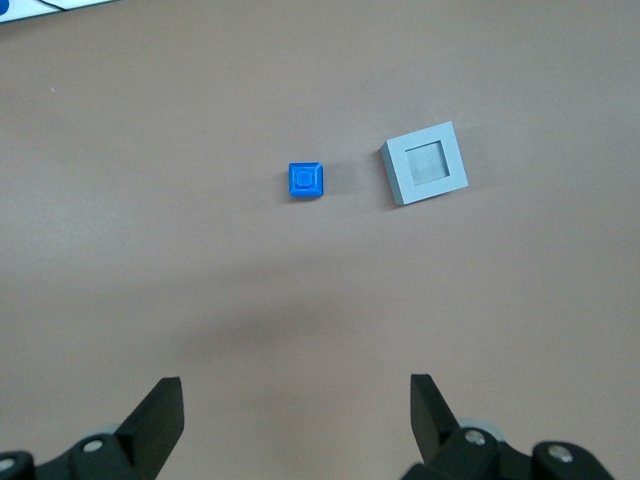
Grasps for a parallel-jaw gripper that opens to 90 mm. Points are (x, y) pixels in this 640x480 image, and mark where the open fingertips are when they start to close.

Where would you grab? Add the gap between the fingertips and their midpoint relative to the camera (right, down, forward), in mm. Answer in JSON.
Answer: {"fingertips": [[283, 181], [329, 180]], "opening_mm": 66, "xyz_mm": [-26, -86, 554]}

